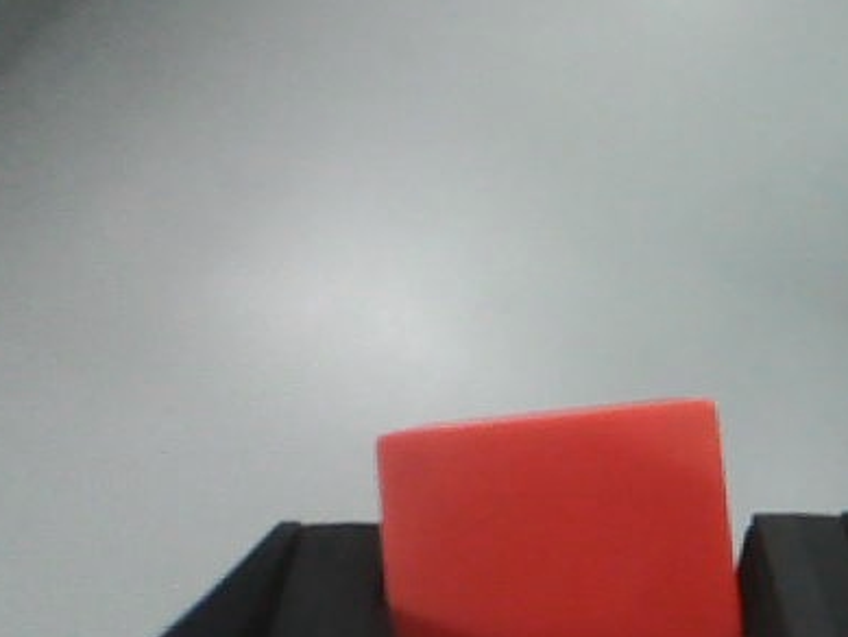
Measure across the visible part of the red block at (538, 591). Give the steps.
Actual span ≈ 3.7 cm
Edges: (390, 608), (732, 571)
Span in the image = √((732 − 390)² + (608 − 571)²) = 344 px
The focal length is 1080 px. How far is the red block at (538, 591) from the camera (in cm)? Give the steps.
Depth = focal length × actual span / span in the image = 1080 × 3.7 / 344 = 11.6 cm
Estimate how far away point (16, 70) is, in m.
1.46
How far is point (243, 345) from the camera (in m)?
1.25
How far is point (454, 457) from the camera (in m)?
0.12
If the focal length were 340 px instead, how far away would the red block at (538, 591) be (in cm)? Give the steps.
Depth = focal length × actual span / span in the image = 340 × 3.7 / 344 = 3.7 cm
